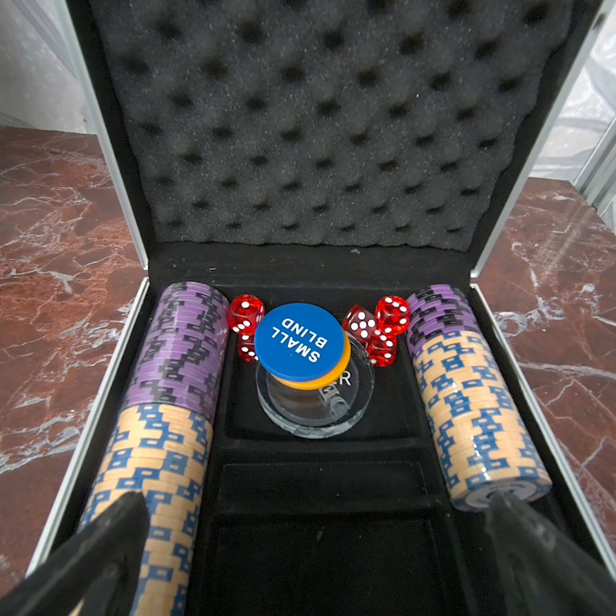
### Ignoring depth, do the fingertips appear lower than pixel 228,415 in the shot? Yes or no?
yes

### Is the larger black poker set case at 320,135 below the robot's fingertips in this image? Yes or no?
no

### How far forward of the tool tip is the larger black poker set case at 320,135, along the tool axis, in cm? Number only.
12.7

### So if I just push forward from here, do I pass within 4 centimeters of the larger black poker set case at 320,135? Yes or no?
no

